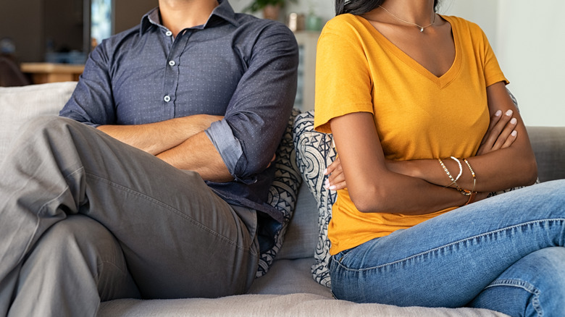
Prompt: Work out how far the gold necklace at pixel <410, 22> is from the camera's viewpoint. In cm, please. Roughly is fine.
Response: It's 178 cm away.

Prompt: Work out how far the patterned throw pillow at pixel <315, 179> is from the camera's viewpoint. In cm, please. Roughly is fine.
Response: It's 190 cm away.

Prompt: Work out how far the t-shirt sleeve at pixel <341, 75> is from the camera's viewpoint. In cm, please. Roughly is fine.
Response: It's 163 cm away.

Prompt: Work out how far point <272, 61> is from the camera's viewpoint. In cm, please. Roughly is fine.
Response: It's 196 cm away.

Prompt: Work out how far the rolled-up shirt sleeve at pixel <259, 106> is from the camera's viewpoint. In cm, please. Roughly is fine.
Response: It's 188 cm away.

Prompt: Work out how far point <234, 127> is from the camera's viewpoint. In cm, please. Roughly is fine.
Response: It's 184 cm away.

